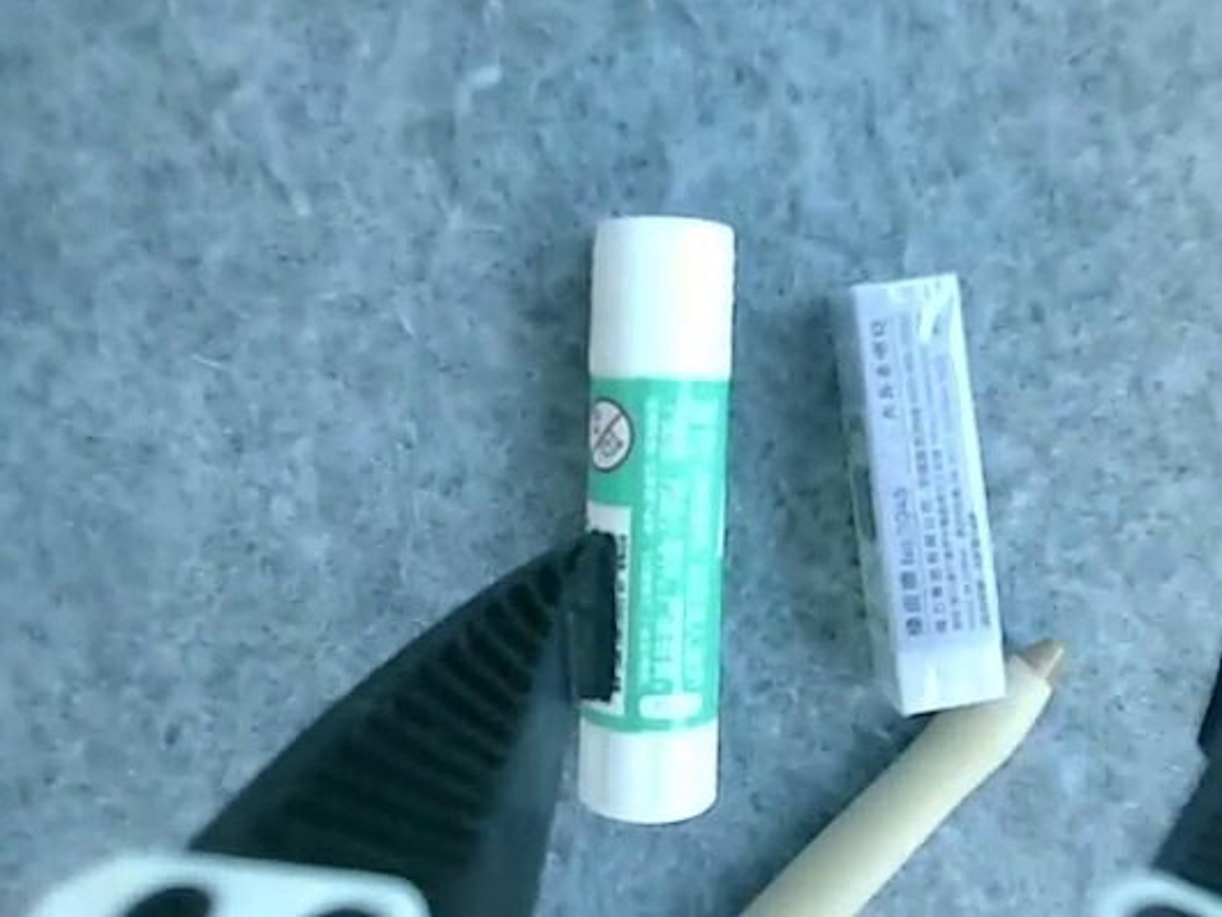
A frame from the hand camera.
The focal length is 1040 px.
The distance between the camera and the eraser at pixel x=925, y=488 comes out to 14.3 cm.
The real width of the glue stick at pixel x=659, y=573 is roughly 1.9 cm.
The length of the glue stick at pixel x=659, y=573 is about 8.1 cm.
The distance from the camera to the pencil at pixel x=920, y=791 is 15.1 cm.
